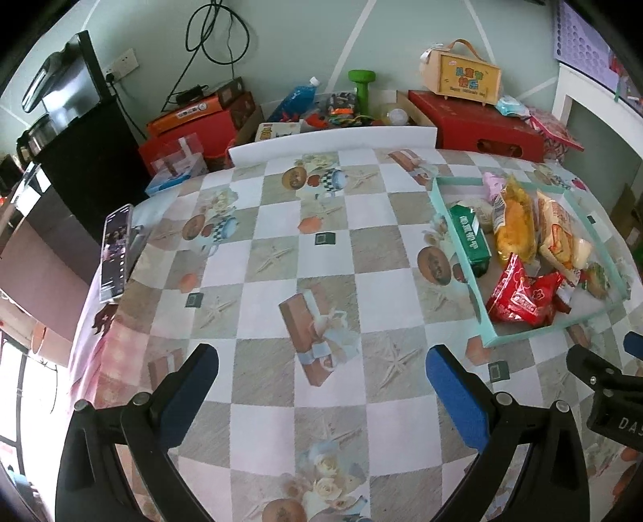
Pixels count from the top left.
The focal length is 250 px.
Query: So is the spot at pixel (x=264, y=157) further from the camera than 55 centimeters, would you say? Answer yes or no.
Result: no
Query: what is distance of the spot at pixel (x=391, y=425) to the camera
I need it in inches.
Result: The camera is 6.8 inches from the spot at pixel (x=391, y=425).
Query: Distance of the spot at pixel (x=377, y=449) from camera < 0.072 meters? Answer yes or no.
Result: no
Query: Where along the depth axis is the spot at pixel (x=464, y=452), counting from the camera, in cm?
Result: 14.3 centimeters from the camera.
